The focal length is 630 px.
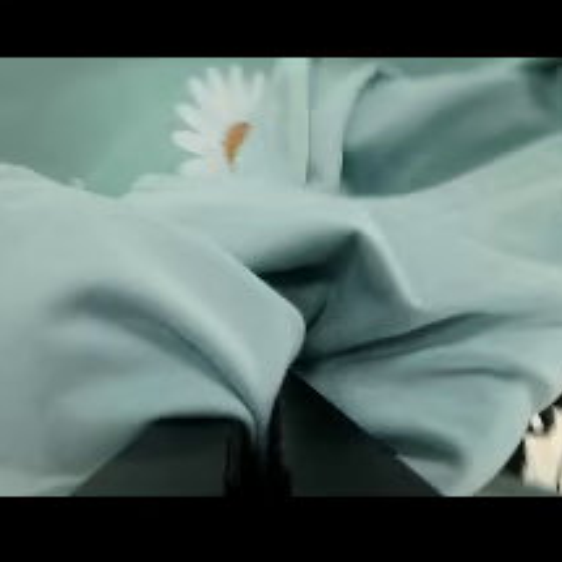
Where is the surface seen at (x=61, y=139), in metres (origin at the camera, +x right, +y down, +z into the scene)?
(-0.130, -0.084, 0.370)

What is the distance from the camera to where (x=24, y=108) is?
1.176 ft

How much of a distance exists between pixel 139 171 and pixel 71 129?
1.91 inches

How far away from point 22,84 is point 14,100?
0.011 metres

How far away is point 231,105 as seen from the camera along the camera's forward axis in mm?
454

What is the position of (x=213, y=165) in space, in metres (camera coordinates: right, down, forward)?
(-0.047, -0.080, 0.439)

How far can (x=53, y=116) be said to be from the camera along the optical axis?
36.8 cm

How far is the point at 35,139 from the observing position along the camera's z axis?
36.0 centimetres

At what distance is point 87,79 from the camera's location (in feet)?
1.264

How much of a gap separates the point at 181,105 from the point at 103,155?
0.072 metres

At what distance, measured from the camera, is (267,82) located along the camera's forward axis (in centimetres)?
47.8

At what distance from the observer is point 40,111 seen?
36.4 cm

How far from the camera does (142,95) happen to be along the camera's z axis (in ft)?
1.339

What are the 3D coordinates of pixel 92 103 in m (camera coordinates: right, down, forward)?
(-0.116, -0.110, 0.386)

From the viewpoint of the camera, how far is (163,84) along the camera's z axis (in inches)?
16.51
